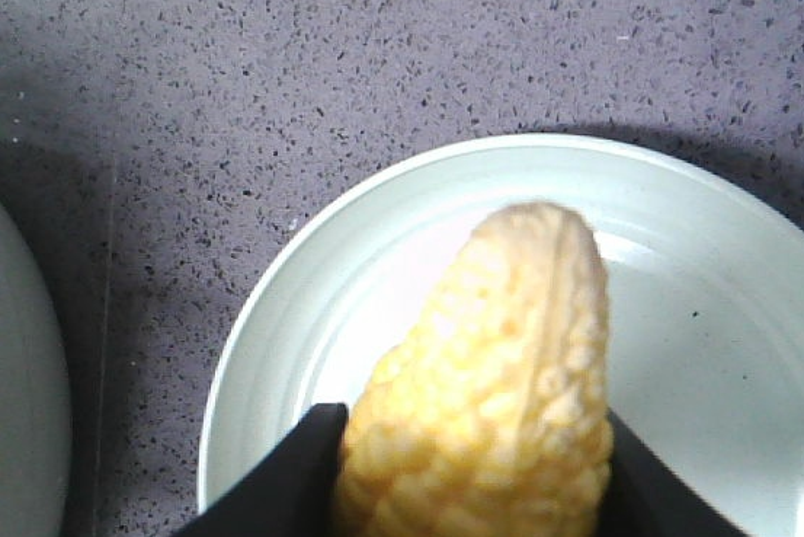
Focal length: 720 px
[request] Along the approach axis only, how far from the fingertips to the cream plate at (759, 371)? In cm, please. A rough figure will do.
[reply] 6 centimetres.
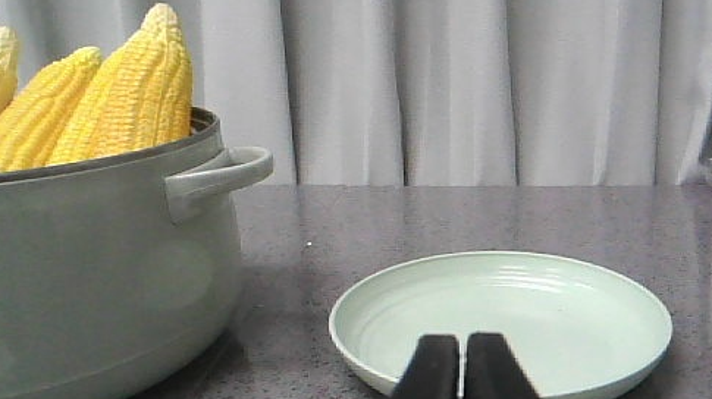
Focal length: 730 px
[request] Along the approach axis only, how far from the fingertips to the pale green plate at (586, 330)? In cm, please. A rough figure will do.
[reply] 28 centimetres.
